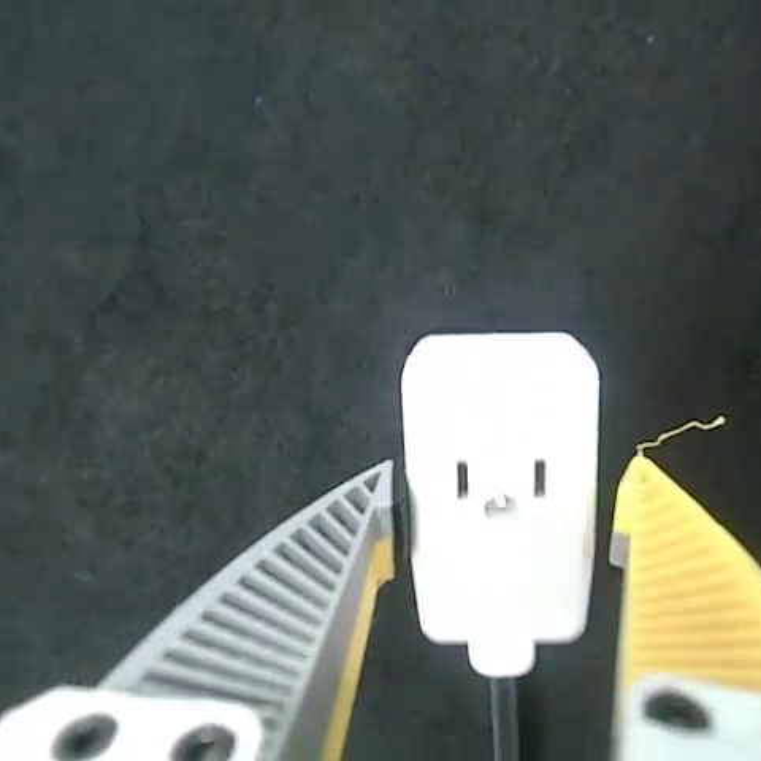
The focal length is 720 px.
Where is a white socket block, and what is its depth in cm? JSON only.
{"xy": [498, 405], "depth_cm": 10.5}
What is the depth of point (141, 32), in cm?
11.7
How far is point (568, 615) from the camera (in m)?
0.113
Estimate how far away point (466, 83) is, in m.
0.117
